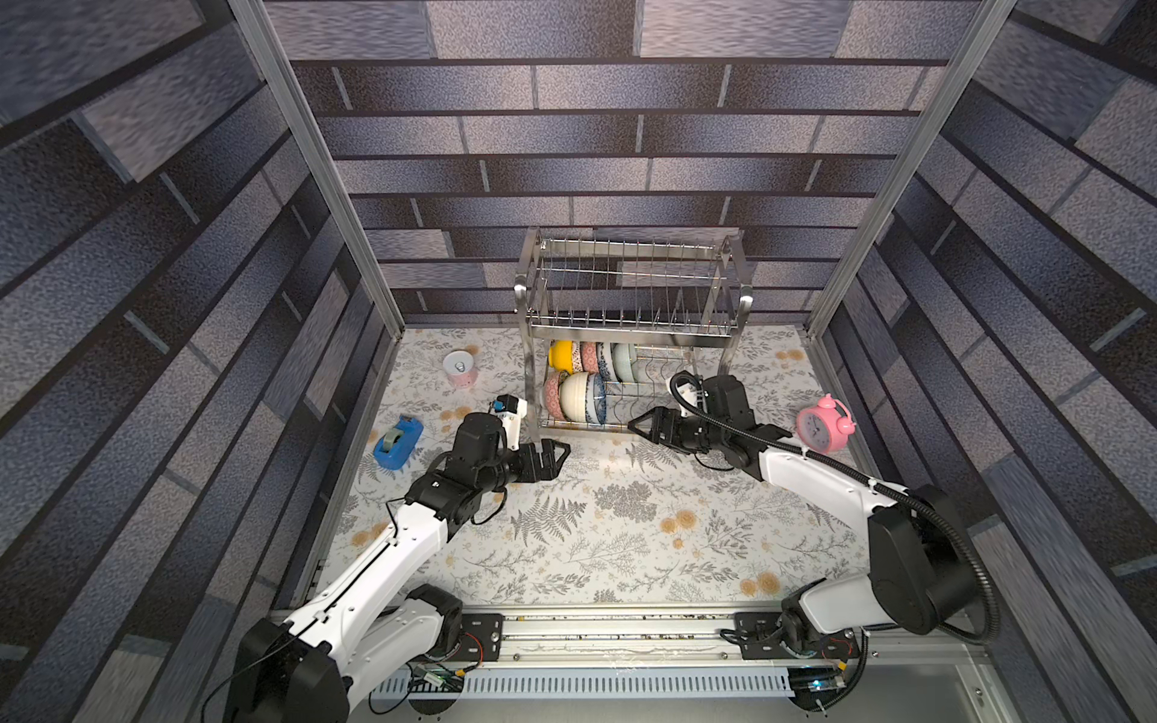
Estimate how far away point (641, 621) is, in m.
0.787
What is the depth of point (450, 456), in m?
0.620
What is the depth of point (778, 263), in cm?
112.1
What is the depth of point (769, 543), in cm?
86.3
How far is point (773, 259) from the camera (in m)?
1.122
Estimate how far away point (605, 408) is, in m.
1.036
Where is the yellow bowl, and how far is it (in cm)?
(560, 353), 102.4 cm
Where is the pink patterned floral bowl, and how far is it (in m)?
(552, 385), 0.943 m
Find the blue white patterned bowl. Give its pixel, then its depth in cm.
(609, 357), 99.9 cm
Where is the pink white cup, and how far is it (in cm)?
(458, 364), 107.7 cm
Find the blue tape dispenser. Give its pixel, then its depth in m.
(401, 441), 0.961 m
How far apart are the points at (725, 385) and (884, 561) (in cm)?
31.0
